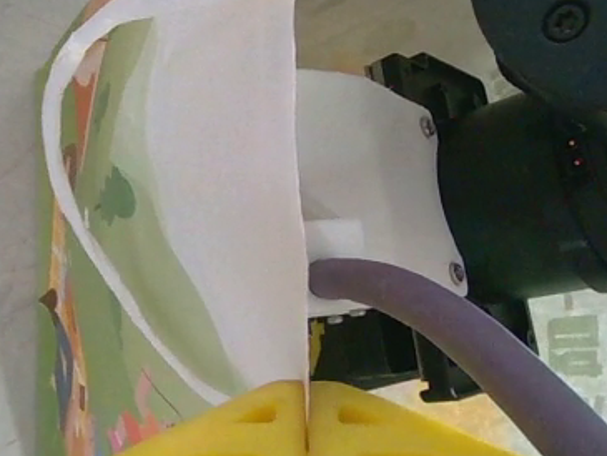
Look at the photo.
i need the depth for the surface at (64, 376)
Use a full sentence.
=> From the look of it, the surface at (64, 376) is 277 millimeters from the camera.
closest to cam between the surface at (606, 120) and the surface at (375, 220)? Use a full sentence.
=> Of the surface at (606, 120) and the surface at (375, 220), the lower depth value goes to the surface at (606, 120).
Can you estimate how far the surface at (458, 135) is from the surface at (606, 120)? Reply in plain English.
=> Straight-line distance, the surface at (606, 120) to the surface at (458, 135): 93 millimeters.
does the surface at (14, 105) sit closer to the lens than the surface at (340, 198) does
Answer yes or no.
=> no
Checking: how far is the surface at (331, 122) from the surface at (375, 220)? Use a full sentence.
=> As the crow flies, the surface at (331, 122) to the surface at (375, 220) is 25 millimeters.
